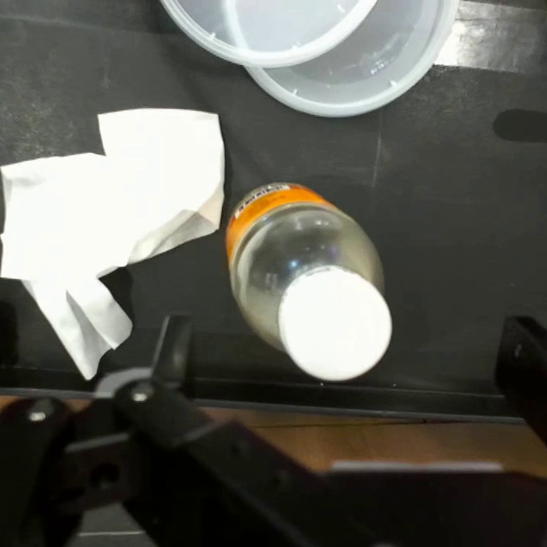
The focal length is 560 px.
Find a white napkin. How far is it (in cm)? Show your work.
Location: (101, 210)
Opposite edges: (29, 292), (190, 111)
Apparent span = sqrt((190 - 29)**2 + (292 - 111)**2) = 242 px
Physical span ~ 13.1 cm
Distance = focal length * physical span / apparent span = 560 * 13.1 / 242 = 30.3 cm
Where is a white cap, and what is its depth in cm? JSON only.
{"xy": [333, 312], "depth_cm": 17.1}
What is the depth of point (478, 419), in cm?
34.1
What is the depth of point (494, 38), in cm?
29.2
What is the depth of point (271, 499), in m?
0.08
